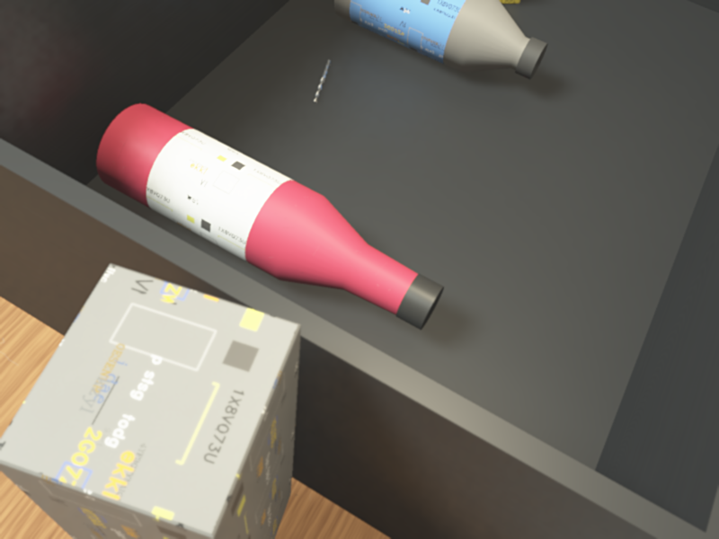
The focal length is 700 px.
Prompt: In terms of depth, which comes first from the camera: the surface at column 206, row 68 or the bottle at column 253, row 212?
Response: The bottle at column 253, row 212.

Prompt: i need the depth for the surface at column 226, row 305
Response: 22.5 centimetres.

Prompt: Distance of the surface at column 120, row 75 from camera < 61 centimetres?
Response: Yes.

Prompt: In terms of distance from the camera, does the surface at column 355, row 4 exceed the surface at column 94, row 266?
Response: Yes.

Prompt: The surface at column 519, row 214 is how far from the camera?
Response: 51.0 centimetres.

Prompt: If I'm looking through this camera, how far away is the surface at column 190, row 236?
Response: 47.1 centimetres.

